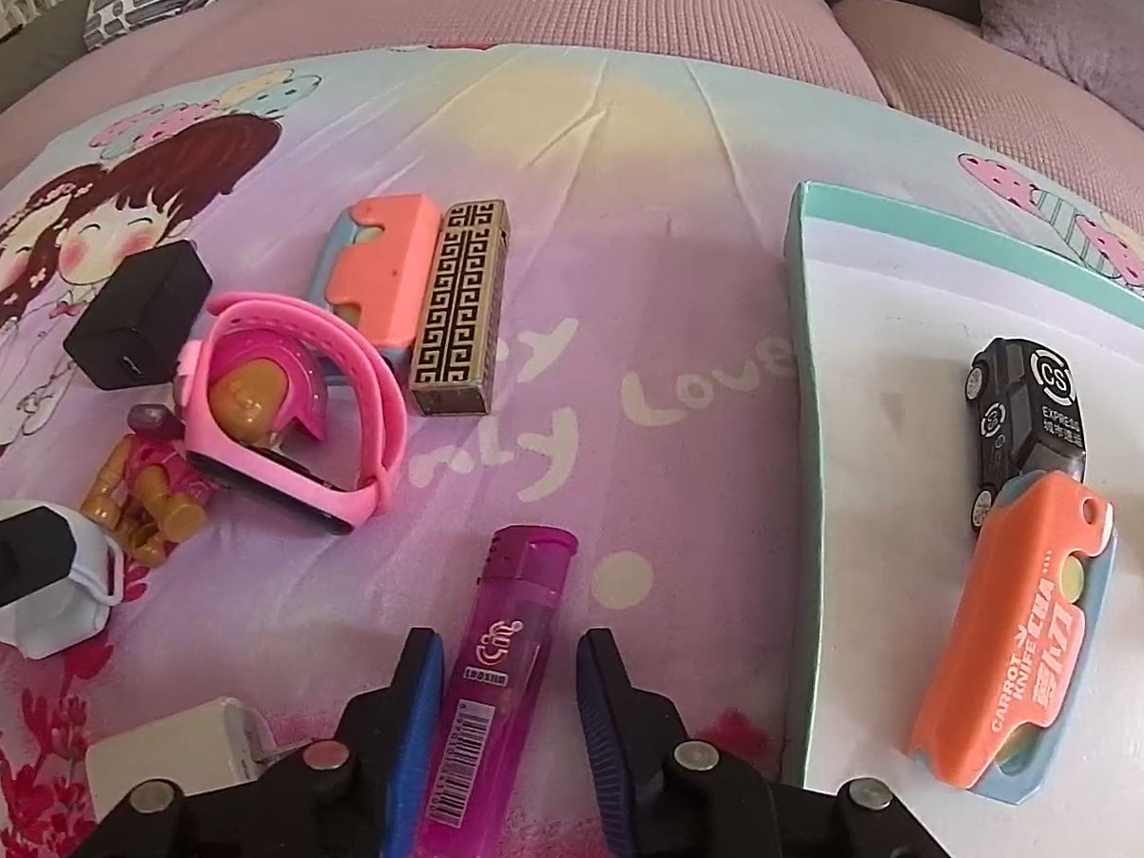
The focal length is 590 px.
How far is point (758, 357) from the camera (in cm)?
15.4
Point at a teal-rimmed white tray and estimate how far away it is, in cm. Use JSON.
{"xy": [856, 546], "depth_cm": 12.3}
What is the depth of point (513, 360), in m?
0.17
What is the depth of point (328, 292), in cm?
16.6
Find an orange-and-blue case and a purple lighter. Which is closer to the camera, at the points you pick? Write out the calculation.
Orange-and-blue case: pixel (381, 270), depth: about 16.6 cm
Purple lighter: pixel (500, 703), depth: about 11.1 cm
Compare the depths: 11.1 < 16.6
Closer to the camera: purple lighter
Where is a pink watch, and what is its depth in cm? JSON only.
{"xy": [291, 482], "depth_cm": 12.6}
